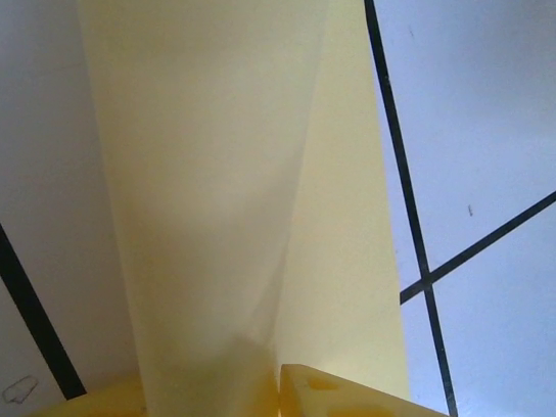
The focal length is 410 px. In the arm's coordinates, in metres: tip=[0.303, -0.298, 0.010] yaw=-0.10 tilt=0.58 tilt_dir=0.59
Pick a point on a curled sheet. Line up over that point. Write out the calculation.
Curled sheet: pixel (204, 74)
Going straight down, the gripper lands at: (233, 382)
Error right in the picture ≈ -0.006 m
Error up in the picture ≈ 0.069 m
Picture right, in the arm's axes = (cos(yaw), sin(yaw)) = (cos(-0.10), sin(-0.10)) = (0.995, -0.100)
Picture up, in the arm's axes = (-sin(yaw), cos(yaw)) = (0.100, 0.995)
Move = error right × picture right + error up × picture up = -0.006 × (0.995, -0.100) + 0.069 × (0.100, 0.995) = (0.001, 0.069) m
New position = tip + move = (0.303, -0.298) + (0.001, 0.069) = (0.304, -0.229) m
Distance to move = √(0.001² + 0.069²) = 0.069 m
Lined up before moving (within 0.02 m)? 0.069 ≥ 0.02, so no
